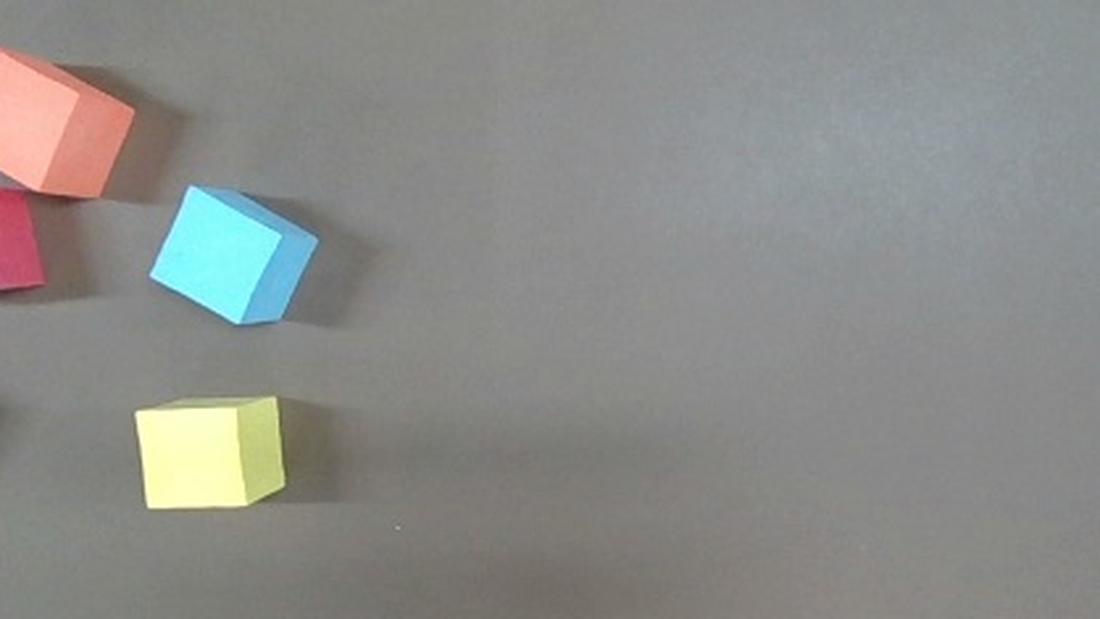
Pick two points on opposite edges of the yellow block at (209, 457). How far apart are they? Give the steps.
Actual span ~ 6.4 cm
Edges: (205, 398), (214, 506)
Span in pixels = sqrt((214 - 205)**2 + (506 - 398)**2) = 108 px
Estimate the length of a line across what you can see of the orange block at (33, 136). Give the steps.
Actual span ~ 6.8 cm
Edges: (16, 179), (62, 69)
Span in pixels = sqrt((62 - 16)**2 + (179 - 69)**2) = 119 px
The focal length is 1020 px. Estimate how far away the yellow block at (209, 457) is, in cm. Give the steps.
Depth = focal length * actual span / span in pixels = 1020 * 6.4 / 108 = 60.4 cm
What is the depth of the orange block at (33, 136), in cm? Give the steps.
Depth = focal length * actual span / span in pixels = 1020 * 6.8 / 119 = 58.3 cm
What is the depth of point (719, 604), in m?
0.679
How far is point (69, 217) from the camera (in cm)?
64.2
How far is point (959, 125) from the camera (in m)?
0.620
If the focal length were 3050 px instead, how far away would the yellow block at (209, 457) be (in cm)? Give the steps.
Depth = focal length * actual span / span in pixels = 3050 * 6.4 / 108 = 180.7 cm
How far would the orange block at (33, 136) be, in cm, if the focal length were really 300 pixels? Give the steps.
Depth = focal length * actual span / span in pixels = 300 * 6.8 / 119 = 17.1 cm
